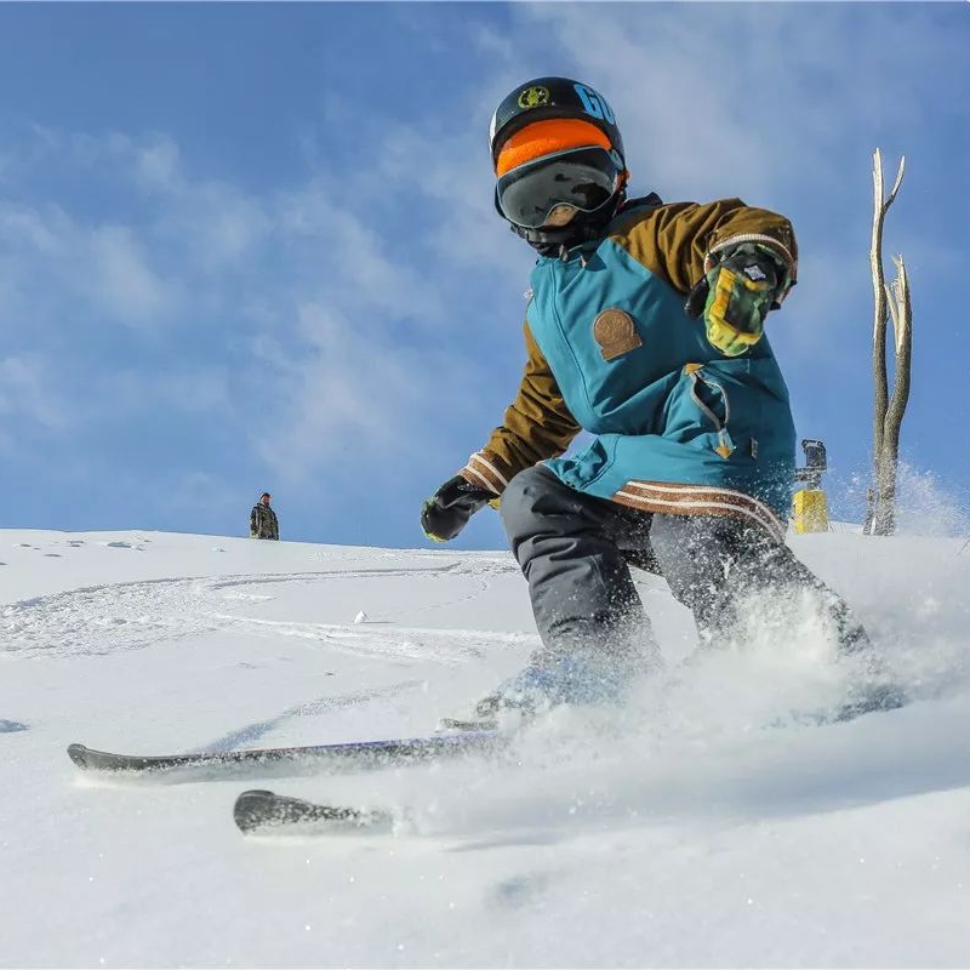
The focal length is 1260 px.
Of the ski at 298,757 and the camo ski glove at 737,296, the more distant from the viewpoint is the camo ski glove.
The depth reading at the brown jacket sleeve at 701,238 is 2.10 metres.
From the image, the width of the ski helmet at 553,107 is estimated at 0.21 metres.
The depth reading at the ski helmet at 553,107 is 2.31 metres.
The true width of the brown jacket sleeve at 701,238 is 0.13 metres.
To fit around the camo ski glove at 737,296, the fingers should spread 0.12 metres.
